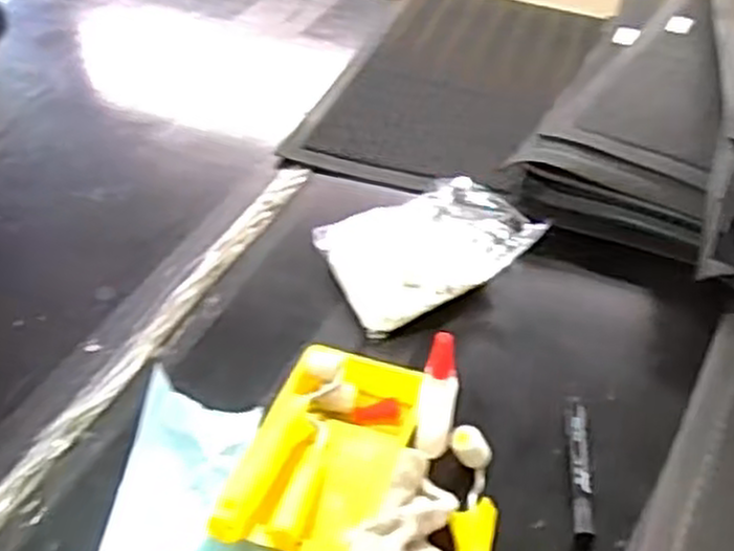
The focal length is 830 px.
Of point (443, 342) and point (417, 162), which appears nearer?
point (443, 342)

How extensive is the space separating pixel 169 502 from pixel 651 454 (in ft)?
1.342

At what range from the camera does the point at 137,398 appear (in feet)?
2.432

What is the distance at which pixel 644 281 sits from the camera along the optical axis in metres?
0.898

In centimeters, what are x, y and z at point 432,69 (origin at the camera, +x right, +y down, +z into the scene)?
(10.1, -30.9, 124.7)

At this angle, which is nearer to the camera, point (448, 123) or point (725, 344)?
point (725, 344)

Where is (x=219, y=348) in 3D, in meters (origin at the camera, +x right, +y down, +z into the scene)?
(-0.135, 0.068, 0.787)

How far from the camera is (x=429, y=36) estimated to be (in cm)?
133.2

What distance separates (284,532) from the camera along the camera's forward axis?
0.607m

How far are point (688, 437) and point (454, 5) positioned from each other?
949mm

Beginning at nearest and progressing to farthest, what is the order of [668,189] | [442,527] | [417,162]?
[442,527], [668,189], [417,162]

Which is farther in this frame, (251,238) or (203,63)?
(203,63)

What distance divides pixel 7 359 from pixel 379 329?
33.7cm

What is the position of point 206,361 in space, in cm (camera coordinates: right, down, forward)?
(-14.4, 7.8, 76.9)

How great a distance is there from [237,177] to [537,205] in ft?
1.182

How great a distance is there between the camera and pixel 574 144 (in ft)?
3.287

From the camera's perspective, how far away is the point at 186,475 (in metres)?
0.688

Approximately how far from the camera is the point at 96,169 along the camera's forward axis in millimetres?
1045

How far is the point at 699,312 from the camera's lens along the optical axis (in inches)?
34.54

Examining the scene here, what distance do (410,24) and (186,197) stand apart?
22.16 inches

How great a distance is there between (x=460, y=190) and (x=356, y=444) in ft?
1.057

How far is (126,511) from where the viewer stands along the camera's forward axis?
2.175ft

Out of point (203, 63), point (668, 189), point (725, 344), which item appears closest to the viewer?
point (725, 344)
